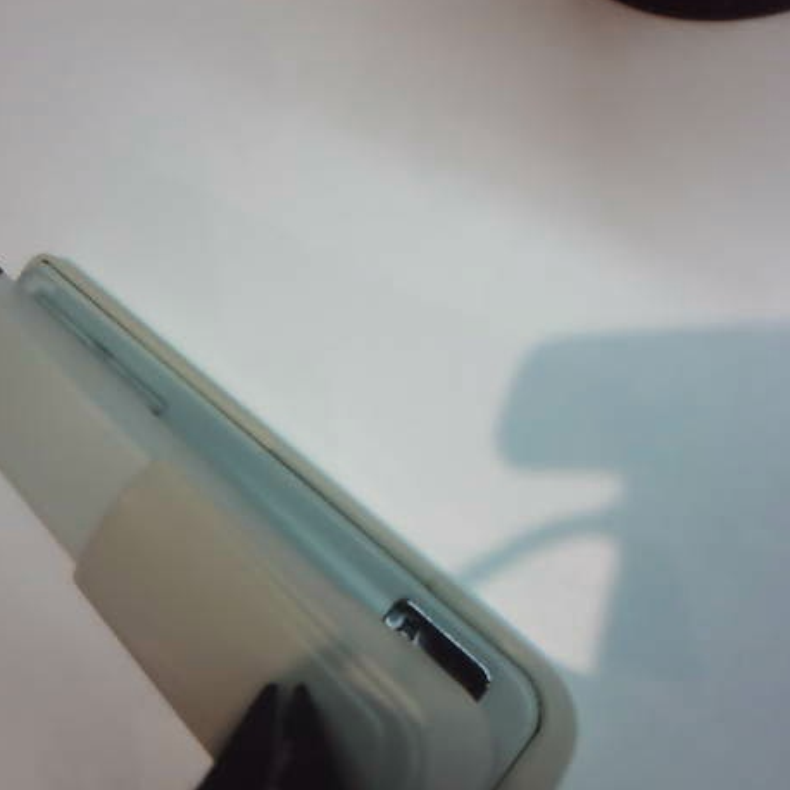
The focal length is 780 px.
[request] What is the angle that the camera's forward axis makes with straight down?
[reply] 22 degrees
